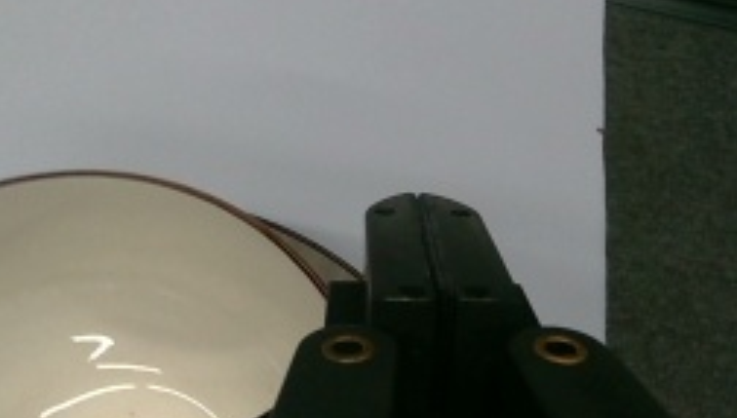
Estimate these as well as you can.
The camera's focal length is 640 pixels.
Estimate depth: pixel column 434, row 171. Give it in m. Round it.
0.22 meters
Pixel column 601, row 150 is how far from the camera, in m? Round it.
0.22 meters
Say the depth of pixel column 577, row 255. Give it in m. Round it.
0.20 meters
Quick one: depth of pixel column 533, row 188, in m? Round it.
0.21 meters
